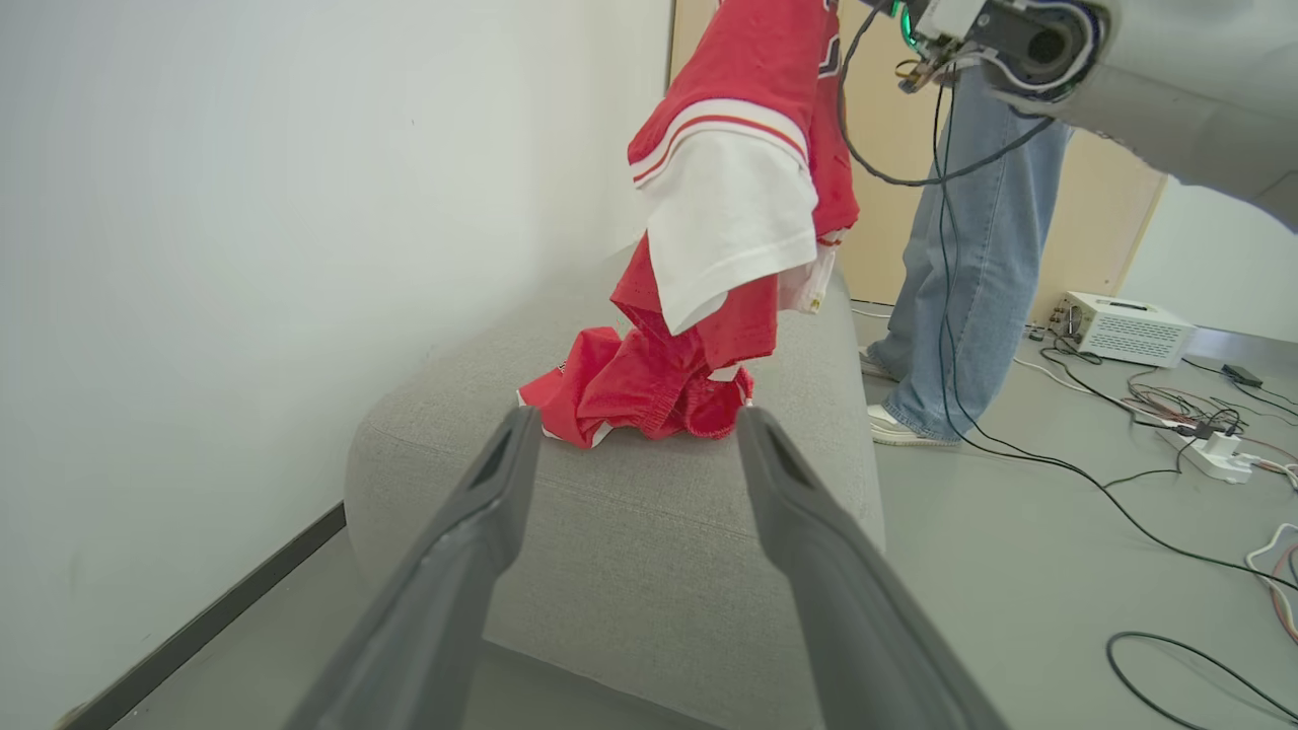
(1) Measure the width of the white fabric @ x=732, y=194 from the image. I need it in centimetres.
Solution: Approximately 10cm.
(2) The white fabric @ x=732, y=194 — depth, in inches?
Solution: Approximately 11in.
